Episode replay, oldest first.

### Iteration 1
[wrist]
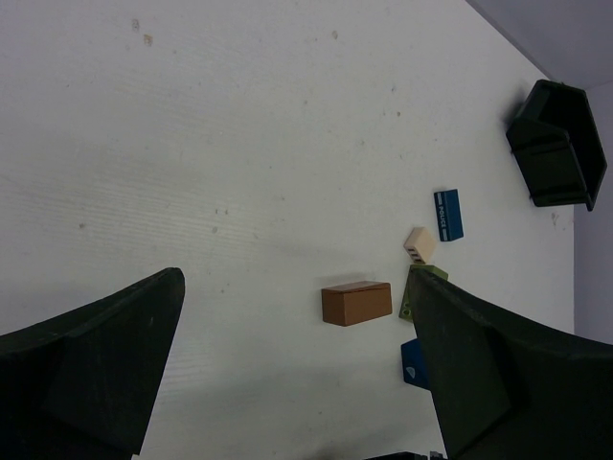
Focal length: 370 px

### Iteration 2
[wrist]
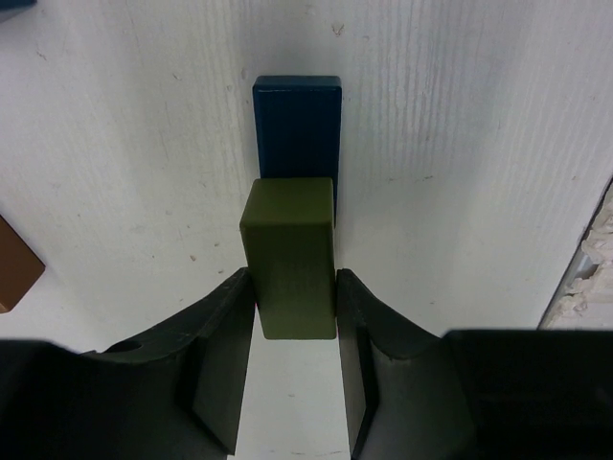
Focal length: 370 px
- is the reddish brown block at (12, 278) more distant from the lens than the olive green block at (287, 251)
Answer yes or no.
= Yes.
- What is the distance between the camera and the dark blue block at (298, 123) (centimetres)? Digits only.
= 12.9
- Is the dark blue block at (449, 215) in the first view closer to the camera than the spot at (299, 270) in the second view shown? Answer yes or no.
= No.
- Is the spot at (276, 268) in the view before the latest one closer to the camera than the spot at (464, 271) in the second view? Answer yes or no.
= No.
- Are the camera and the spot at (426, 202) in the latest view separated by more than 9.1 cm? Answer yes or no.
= Yes.
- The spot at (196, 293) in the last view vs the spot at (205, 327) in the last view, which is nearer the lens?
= spot at (205, 327) in the last view
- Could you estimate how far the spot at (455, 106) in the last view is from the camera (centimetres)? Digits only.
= 13.7
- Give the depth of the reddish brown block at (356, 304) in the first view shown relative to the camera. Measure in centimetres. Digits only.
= 32.0
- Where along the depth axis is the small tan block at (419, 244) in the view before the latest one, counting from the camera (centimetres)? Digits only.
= 40.5
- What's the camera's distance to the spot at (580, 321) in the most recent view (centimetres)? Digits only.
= 19.7
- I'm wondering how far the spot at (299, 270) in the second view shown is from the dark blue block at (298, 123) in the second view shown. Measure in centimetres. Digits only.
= 5.1
